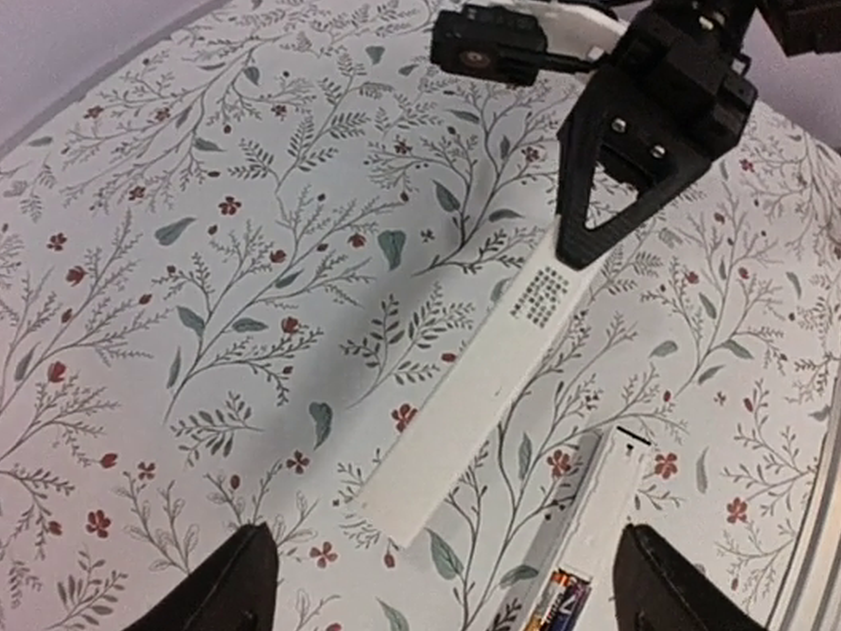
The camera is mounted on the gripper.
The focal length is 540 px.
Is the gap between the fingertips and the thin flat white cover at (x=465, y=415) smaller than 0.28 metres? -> yes
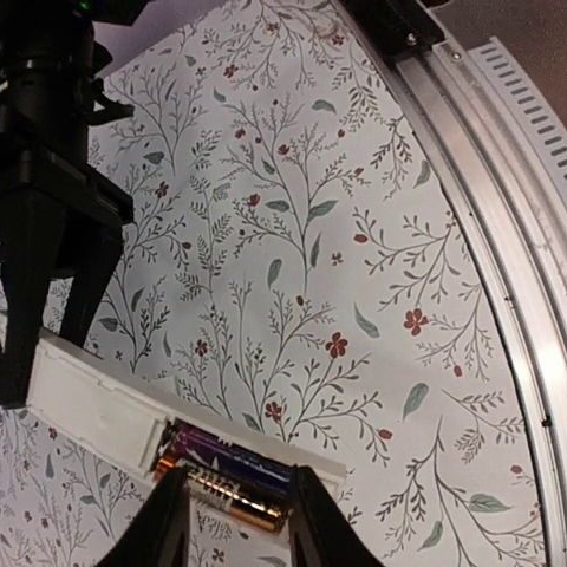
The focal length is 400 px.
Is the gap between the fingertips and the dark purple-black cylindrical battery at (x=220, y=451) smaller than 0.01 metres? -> no
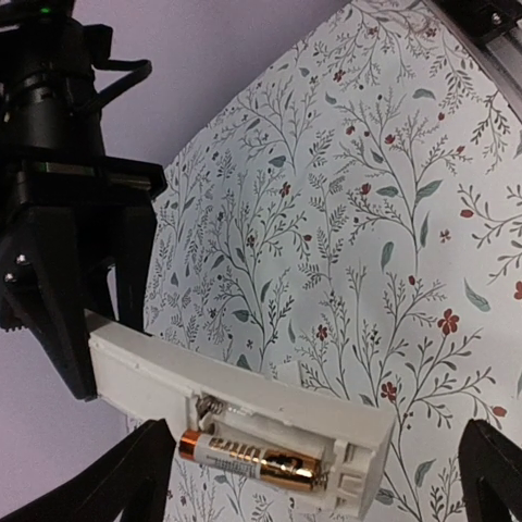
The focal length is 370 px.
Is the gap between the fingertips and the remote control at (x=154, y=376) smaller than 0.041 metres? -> no
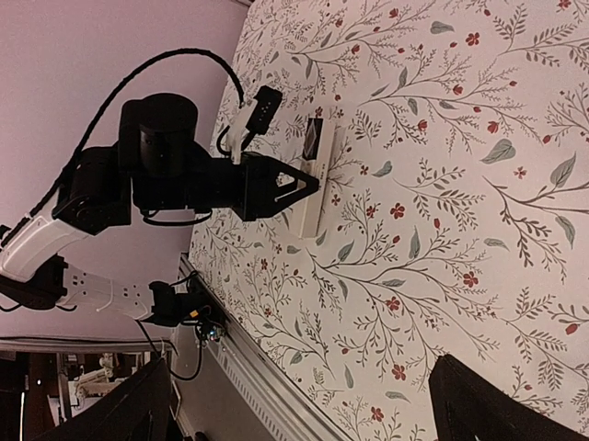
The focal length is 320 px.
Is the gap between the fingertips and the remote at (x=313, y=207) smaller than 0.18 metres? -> no
